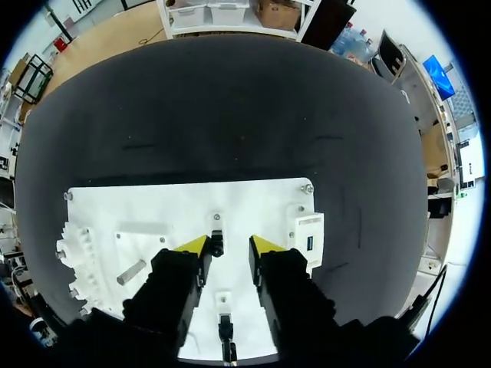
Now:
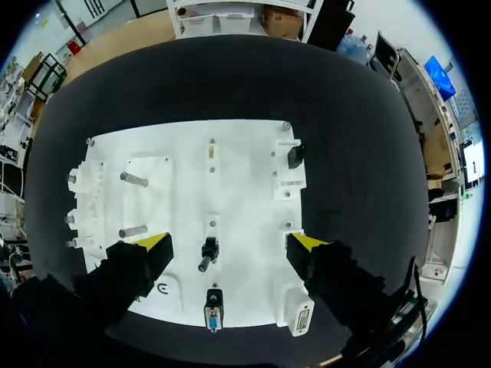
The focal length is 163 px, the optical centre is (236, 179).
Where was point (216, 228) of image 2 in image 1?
[228, 303]
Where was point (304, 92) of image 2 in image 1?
[325, 127]
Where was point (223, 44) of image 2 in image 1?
[220, 52]
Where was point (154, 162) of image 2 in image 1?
[147, 243]
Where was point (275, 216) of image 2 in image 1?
hidden
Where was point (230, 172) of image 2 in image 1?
[240, 250]
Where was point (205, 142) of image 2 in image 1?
[207, 213]
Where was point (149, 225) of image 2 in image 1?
hidden
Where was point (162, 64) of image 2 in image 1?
[141, 83]
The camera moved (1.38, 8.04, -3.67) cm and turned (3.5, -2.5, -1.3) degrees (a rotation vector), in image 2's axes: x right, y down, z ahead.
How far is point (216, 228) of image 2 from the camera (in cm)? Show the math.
Same point in image 1: (228, 303)
Lens distortion: too large to triangulate
Depth ≈ 15.7 cm
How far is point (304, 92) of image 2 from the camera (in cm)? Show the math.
Same point in image 1: (325, 127)
Lens distortion: too large to triangulate
Depth ≈ 20.3 cm
